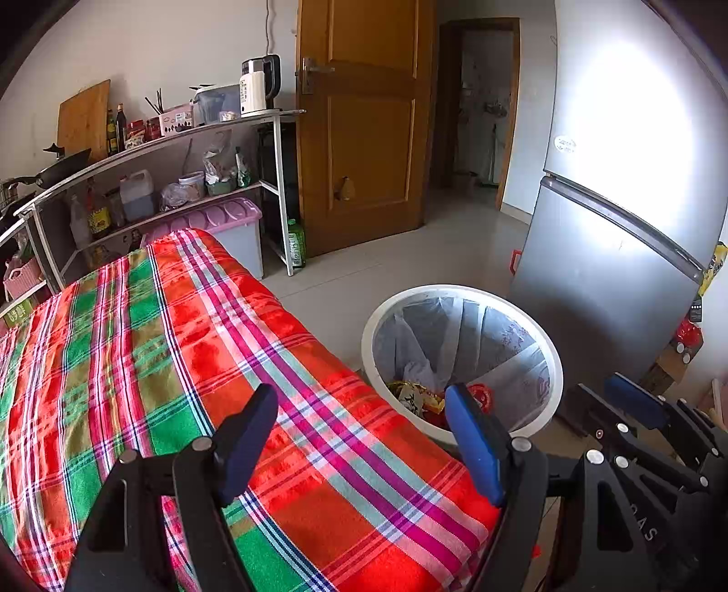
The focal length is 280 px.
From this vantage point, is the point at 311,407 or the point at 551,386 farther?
the point at 551,386

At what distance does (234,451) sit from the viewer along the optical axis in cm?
6.8

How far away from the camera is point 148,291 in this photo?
290 millimetres

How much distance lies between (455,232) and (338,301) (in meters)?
1.067

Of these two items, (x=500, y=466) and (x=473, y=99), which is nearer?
(x=500, y=466)

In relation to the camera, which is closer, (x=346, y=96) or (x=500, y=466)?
(x=500, y=466)

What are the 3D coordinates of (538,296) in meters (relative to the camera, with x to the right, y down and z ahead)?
(0.479, -0.045, 0.643)

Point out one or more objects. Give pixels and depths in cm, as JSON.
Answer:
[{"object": "plaid cloth", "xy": [191, 346], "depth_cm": 22.2}, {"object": "metal shelf rack", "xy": [150, 146], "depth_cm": 61.6}, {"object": "pink-lidded storage box", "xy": [228, 219], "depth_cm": 99.3}, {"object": "green bottle", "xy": [297, 248], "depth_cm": 122.2}, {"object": "white kettle", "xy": [257, 89], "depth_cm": 68.0}]

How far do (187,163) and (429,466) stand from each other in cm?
148.4

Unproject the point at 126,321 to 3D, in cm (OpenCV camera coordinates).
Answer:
(-27.5, 1.0, 24.5)

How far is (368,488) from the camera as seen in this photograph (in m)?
0.143

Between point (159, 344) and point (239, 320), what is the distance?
88mm

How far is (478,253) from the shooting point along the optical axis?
1.528 metres

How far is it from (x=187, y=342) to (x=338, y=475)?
0.181 metres

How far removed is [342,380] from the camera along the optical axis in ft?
0.683

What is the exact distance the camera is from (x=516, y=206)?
2.099 m

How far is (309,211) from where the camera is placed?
1.229 meters

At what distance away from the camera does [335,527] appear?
12.2cm
